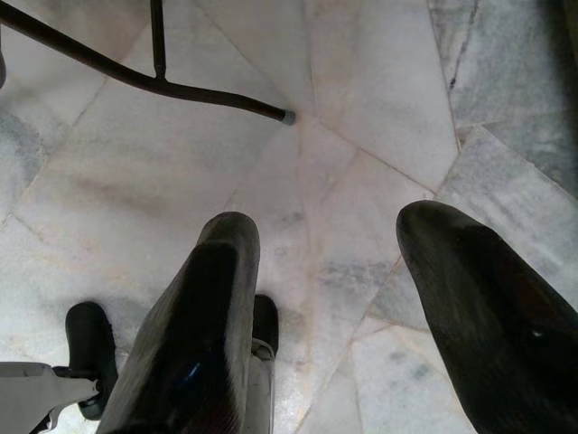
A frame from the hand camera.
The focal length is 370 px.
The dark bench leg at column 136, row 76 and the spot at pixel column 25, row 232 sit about 37 centimetres from each other.
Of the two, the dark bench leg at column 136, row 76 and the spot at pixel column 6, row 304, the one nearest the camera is the dark bench leg at column 136, row 76.
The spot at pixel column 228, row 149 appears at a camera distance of 67 centimetres.
